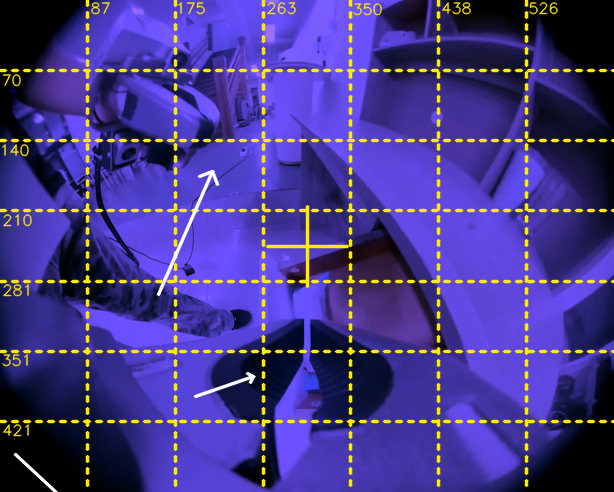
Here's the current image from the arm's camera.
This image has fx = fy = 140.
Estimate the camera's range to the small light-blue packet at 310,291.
Its depth is about 204mm.

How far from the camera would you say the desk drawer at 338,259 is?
Somewhere near 210mm.

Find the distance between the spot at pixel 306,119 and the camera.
Depth: 381mm.

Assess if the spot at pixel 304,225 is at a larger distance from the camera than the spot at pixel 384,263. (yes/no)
Yes.

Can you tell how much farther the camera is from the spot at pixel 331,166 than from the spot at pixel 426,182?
Approximately 157mm.

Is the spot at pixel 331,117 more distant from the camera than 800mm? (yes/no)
No.

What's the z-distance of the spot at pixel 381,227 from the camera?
It's 180mm away.

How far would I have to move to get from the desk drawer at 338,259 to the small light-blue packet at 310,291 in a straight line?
That's roughly 61mm.

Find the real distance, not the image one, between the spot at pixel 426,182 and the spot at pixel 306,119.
Approximately 444mm.

